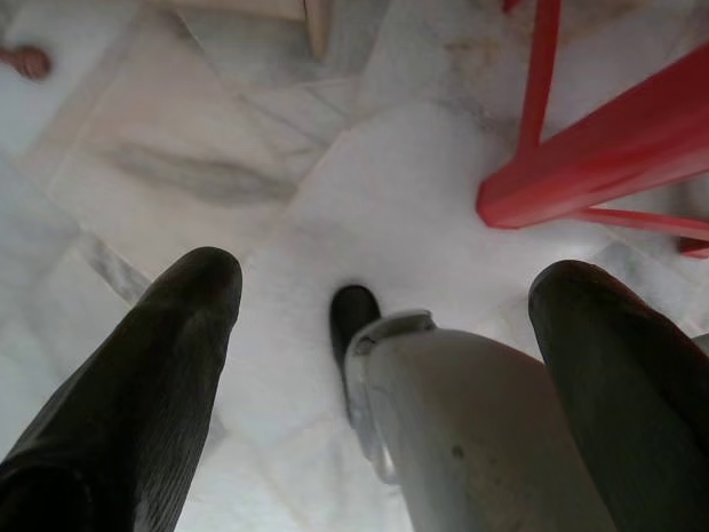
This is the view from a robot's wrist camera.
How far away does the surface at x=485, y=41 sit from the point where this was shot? ~0.632 m
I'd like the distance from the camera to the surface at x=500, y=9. ~0.633 m
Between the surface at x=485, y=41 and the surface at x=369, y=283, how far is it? ~0.365 m
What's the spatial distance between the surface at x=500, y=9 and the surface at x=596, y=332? ~0.681 m
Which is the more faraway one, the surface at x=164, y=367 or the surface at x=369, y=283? the surface at x=369, y=283
